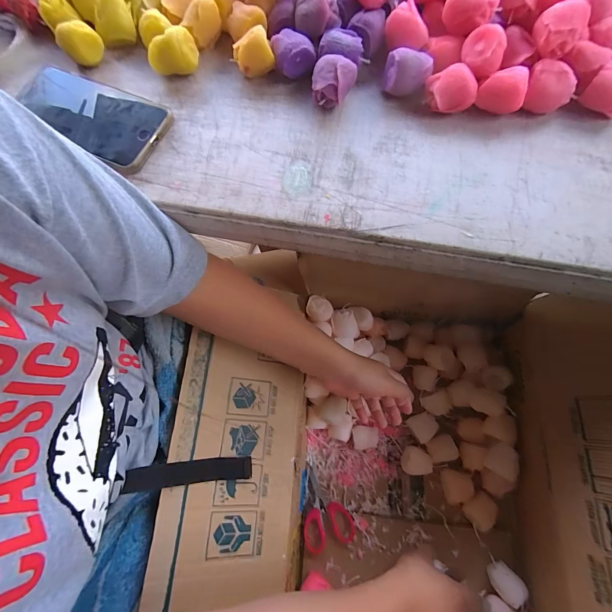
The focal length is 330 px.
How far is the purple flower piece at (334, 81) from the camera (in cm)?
31.5
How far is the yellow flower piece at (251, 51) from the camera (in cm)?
33.0
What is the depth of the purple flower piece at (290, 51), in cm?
32.9
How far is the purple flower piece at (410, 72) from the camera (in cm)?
31.3
